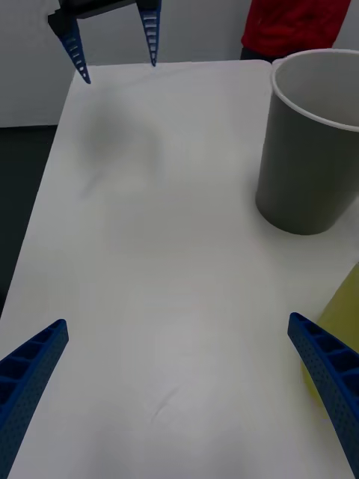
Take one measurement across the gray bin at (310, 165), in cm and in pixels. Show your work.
True span ≈ 28.5 cm
Edge pixels: (301, 233), (326, 49)
Apparent span = √((326 − 301)² + (233 − 49)²) = 186 px
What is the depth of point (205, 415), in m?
0.358
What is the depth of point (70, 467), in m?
0.324
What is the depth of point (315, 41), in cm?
110.0
